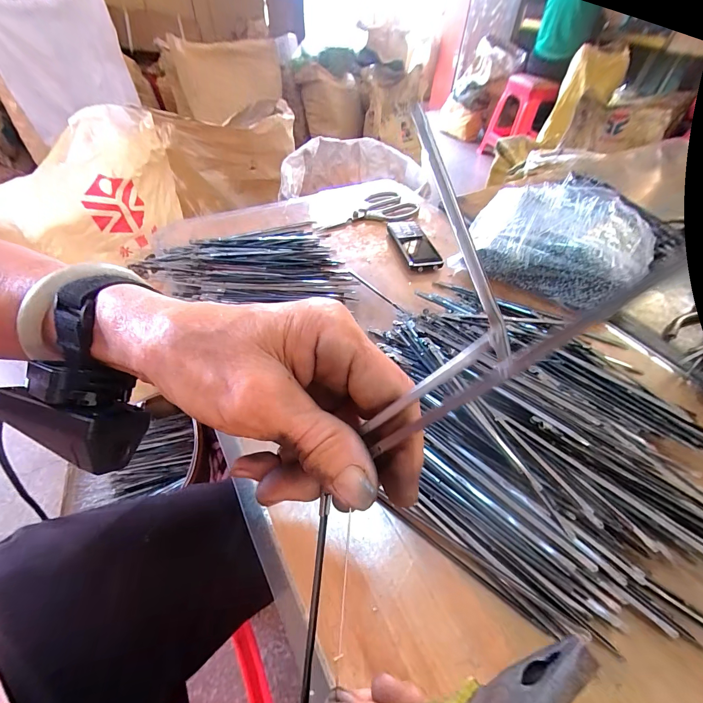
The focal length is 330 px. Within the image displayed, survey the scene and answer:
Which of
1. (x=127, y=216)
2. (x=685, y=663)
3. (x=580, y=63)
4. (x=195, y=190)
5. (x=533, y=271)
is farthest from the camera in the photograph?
(x=580, y=63)

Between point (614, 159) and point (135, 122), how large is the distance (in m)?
1.106

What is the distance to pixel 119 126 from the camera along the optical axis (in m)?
0.707

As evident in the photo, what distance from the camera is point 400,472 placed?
0.129 metres

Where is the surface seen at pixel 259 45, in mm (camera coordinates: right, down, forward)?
(-385, -1281, 1401)

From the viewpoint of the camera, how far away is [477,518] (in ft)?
0.866

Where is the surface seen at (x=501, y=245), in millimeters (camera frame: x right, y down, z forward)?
(197, -139, 440)

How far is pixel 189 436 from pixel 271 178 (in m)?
0.727

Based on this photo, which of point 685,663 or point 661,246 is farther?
point 661,246

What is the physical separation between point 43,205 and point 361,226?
0.527 m

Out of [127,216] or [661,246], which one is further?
[127,216]

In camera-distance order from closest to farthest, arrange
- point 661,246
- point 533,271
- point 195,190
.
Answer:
point 533,271, point 661,246, point 195,190

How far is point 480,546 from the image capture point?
254mm

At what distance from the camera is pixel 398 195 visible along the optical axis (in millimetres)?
623

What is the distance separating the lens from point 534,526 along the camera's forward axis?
25.6 centimetres

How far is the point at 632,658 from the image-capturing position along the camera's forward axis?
0.215 metres

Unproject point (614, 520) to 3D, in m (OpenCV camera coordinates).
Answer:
(0.202, 0.130, 0.257)

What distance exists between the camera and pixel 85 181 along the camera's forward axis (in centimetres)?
59.9

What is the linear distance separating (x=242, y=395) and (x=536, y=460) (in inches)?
10.23

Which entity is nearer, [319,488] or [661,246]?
[319,488]

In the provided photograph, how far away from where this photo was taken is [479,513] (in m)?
0.265

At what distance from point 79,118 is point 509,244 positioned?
0.850 meters

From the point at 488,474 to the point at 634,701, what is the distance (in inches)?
5.71
